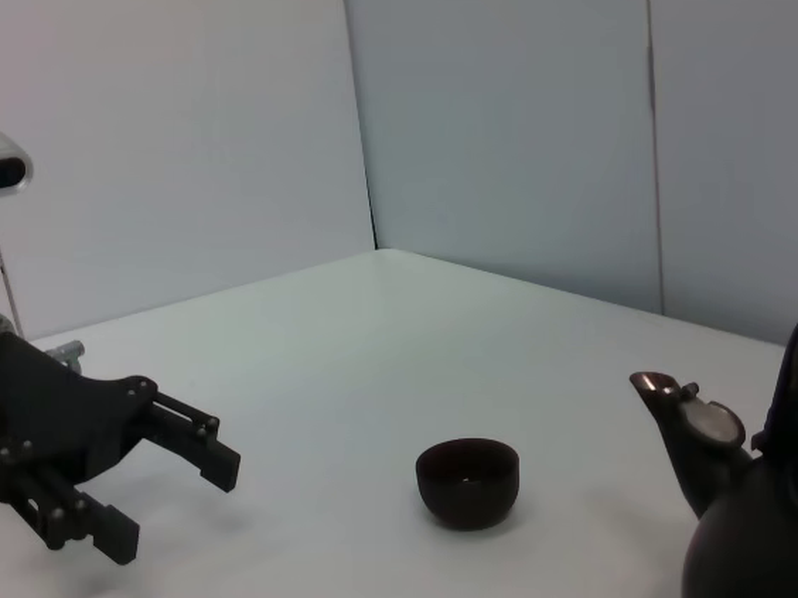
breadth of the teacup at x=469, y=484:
5 cm.
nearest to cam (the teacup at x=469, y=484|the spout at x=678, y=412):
The spout.
